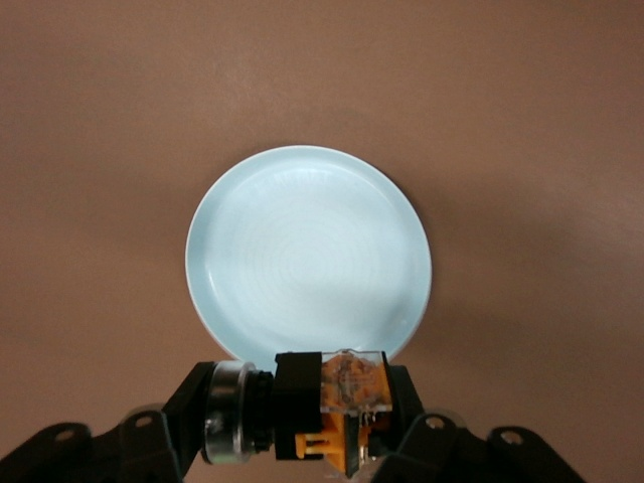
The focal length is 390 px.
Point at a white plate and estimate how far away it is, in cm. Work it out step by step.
Position in the image: (307, 251)
Edges: (186, 268), (427, 242)
Apparent span = sqrt((427 - 186)^2 + (268 - 242)^2) = 242 px
Actual span ≈ 18.3 cm
Distance = focal length * actual span / apparent span = 390 * 18.3 / 242 = 29.5 cm
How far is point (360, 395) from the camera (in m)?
0.126
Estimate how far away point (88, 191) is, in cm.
32.0
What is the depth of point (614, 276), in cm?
28.3
